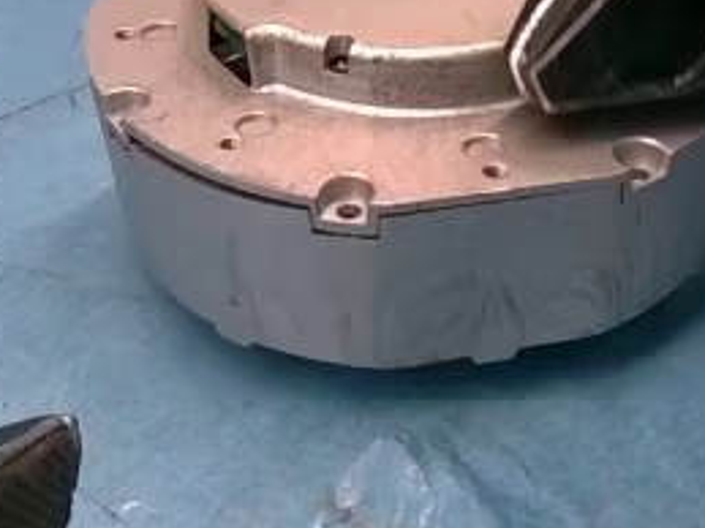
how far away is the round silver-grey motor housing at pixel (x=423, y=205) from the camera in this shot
124 millimetres

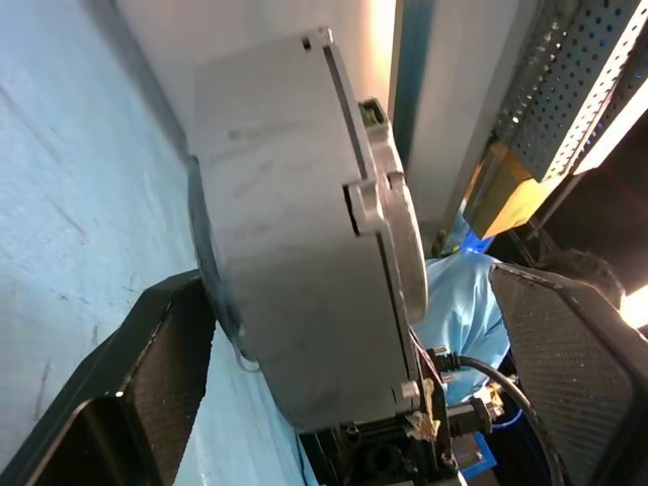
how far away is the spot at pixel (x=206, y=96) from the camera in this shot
88 millimetres

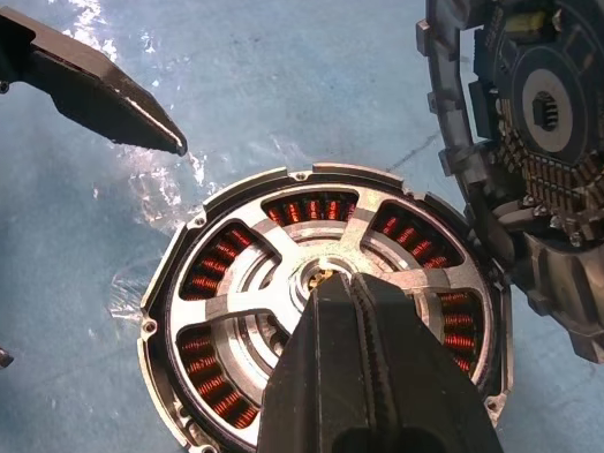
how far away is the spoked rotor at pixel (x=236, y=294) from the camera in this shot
121 millimetres

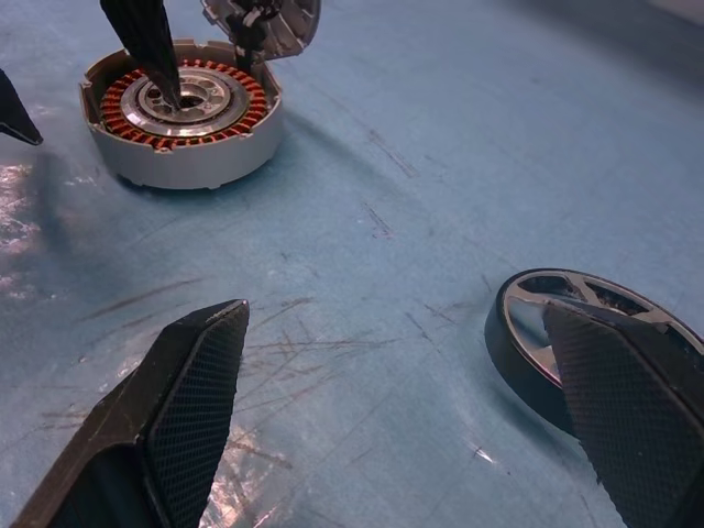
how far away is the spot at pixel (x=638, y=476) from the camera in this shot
70 millimetres

